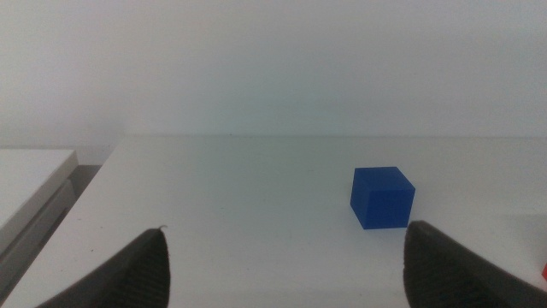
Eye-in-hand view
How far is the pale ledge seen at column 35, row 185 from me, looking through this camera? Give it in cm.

49.8

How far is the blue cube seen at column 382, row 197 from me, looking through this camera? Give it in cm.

41.2

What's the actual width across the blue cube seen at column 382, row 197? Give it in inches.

2.8

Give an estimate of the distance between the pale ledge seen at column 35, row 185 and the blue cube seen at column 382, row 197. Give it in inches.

16.9

